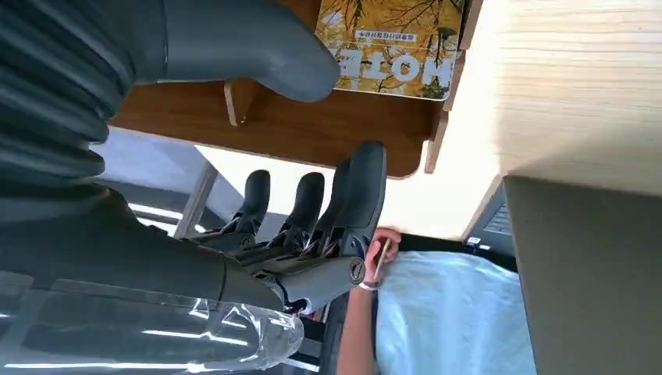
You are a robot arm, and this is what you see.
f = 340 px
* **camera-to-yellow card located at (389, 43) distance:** 14 cm
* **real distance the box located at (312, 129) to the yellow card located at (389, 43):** 7 cm
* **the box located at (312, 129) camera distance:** 19 cm
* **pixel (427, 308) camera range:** 58 cm
